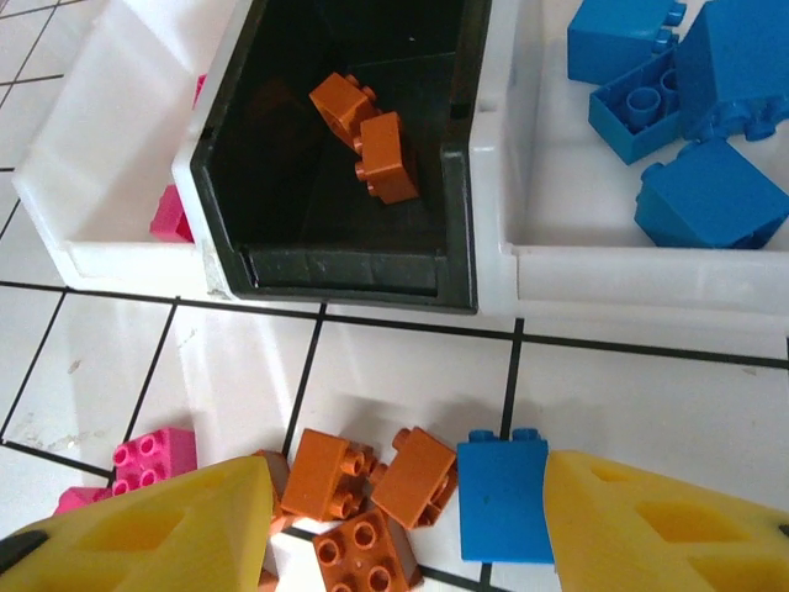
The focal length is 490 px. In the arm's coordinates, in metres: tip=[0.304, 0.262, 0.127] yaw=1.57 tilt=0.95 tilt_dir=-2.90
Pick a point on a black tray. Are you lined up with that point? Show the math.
Black tray: at (302, 197)
Spot straight below the gripper: (486, 503)
Gap right in the image ≈ -0.088 m
Gap up in the image ≈ 0.159 m
Image right, in the arm's axes = (cos(yaw), sin(yaw)) = (cos(1.57), sin(1.57)) = (0.001, 1.000)
Image up, in the arm's axes = (-sin(yaw), cos(yaw)) = (-1.000, 0.001)
Move = gap right × image right + gap up × image up = -0.088 × (0.001, 1.000) + 0.159 × (-1.000, 0.001) = (-0.159, -0.088) m
Target = tip + move = (0.304, 0.262) + (-0.159, -0.088) = (0.145, 0.174) m
Distance to move = √((-0.159)² + (-0.088)²) = 0.182 m
Lined up (within 0.02 m)? 0.182 ≥ 0.02, so no
